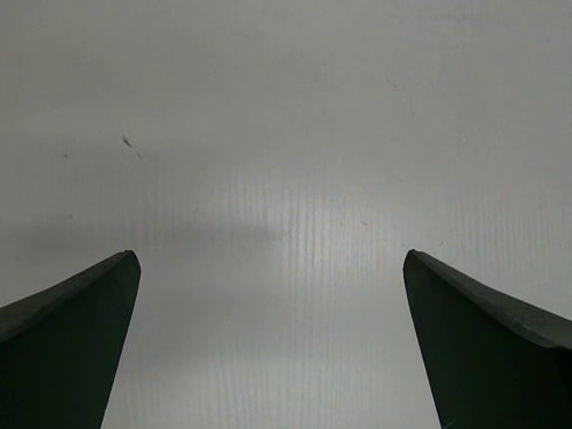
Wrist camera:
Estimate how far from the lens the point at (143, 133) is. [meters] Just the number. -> 0.250
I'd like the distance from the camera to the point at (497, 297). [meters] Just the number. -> 0.104
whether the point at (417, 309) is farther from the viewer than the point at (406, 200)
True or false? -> False
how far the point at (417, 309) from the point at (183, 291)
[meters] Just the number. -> 0.151
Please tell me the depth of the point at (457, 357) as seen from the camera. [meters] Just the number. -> 0.110
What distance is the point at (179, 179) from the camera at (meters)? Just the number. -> 0.254
